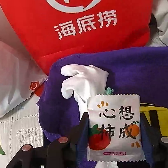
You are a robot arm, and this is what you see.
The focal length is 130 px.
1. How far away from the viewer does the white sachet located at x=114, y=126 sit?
10.0 cm.
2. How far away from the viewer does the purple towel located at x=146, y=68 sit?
20.3 cm.
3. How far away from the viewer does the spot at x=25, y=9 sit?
14.4 cm.
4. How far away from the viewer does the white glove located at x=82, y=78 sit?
16.2 cm.
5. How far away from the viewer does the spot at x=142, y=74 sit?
20.0 cm.
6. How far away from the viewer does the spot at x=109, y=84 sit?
20.5 cm.
